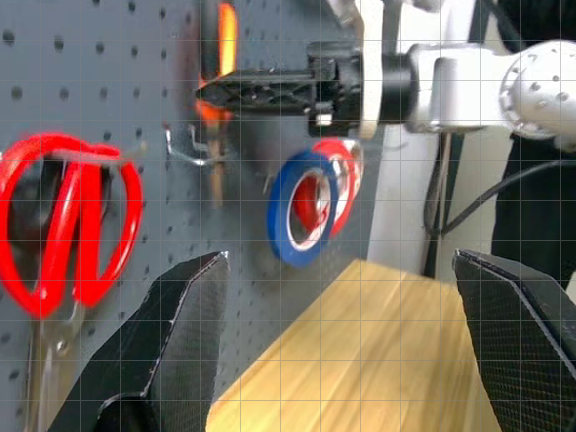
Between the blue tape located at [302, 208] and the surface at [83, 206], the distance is 24.6 centimetres.
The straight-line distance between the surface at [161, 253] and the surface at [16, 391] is 11.7 centimetres.
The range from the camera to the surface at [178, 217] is 31.2 centimetres.
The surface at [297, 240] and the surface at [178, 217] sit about 13.8 centimetres from each other.
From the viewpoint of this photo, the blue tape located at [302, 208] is 42.0 centimetres away.
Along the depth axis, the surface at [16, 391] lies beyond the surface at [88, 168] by 3.6 centimetres.
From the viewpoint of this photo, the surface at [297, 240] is 41.5 centimetres away.
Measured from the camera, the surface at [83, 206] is 19.9 centimetres away.
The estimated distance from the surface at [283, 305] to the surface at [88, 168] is 36.1 centimetres.
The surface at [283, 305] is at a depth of 51.9 centimetres.
